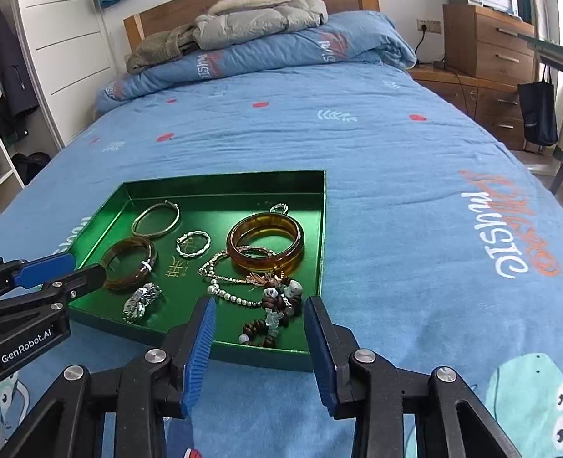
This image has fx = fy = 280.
Q1. Of the surface at (86,275) and the surface at (153,66), which has the smaller depth?
A1. the surface at (86,275)

Q2. Of the surface at (225,16) and the surface at (394,357), which has the smaller depth?
A2. the surface at (394,357)

Q3. Of the surface at (270,326) and the surface at (469,396), which has the smaller depth?
A3. the surface at (469,396)

Q4. Find the depth of the surface at (461,353). Report lengths in millimetres.
A4. 170 millimetres

